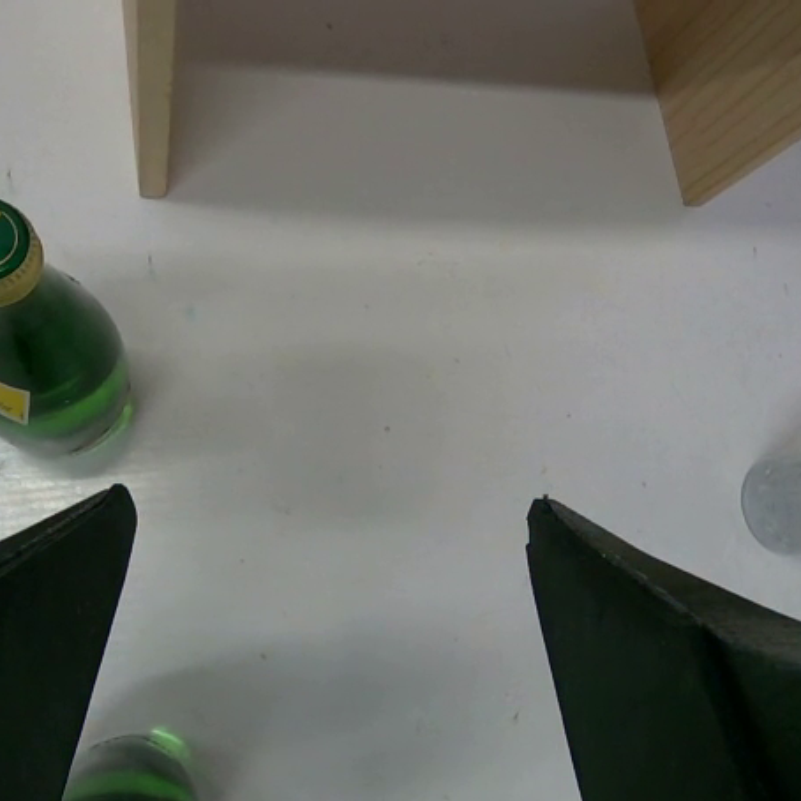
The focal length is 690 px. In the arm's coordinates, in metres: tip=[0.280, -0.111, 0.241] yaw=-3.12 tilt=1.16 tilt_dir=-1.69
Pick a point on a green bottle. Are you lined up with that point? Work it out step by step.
Green bottle: at (32, 344)
Spot straight below the gripper: (214, 565)
Gap right in the picture ≈ -0.079 m
Gap up in the picture ≈ 0.063 m
Picture right, in the arm's axes = (cos(yaw), sin(yaw)) = (cos(-3.12), sin(-3.12)) = (-1.000, -0.022)
Picture up, in the arm's axes = (-sin(yaw), cos(yaw)) = (0.022, -1.000)
Move = gap right × picture right + gap up × picture up = -0.079 × (-1.000, -0.022) + 0.063 × (0.022, -1.000) = (0.080, -0.061) m
Target = tip + move = (0.280, -0.111) + (0.080, -0.061) = (0.360, -0.172) m
Distance to move = √(0.080² + (-0.061)²) = 0.101 m
Lined up (within 0.02 m)? 0.101 ≥ 0.02, so no
